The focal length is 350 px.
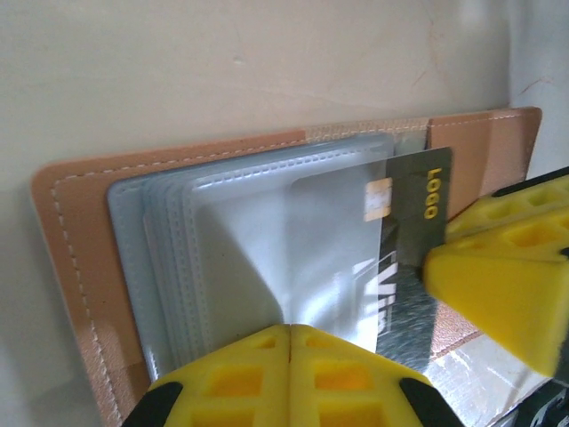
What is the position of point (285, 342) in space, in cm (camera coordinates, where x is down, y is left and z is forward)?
(3.0, 0.0, 8.0)

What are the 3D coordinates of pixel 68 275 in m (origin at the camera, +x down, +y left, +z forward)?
(0.012, 0.042, 0.067)

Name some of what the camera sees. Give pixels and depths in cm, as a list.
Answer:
- card holder [76,240]: 6.6 cm

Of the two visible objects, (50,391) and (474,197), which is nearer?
(50,391)

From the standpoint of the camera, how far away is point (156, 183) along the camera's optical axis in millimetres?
66

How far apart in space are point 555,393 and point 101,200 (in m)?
0.38

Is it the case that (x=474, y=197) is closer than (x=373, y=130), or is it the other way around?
(x=373, y=130)

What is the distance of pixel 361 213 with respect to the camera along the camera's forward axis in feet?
0.30

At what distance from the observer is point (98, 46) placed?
63mm

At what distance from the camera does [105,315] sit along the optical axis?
0.239 ft

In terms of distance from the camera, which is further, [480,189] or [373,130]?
[480,189]

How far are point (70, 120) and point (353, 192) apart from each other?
0.205ft

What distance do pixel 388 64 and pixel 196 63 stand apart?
0.06 m

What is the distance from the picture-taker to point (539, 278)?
83 millimetres

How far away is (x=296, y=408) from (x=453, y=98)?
0.11 m

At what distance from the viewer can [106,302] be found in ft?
0.24

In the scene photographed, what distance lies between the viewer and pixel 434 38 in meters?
0.10

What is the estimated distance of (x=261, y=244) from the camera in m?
0.08
